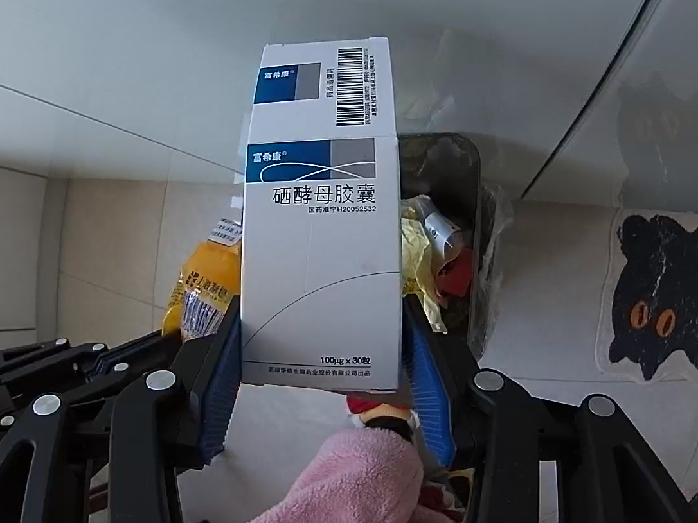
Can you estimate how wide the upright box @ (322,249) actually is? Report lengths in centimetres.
Roughly 4.4 cm.
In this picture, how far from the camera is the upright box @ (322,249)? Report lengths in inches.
It's about 4.1 in away.
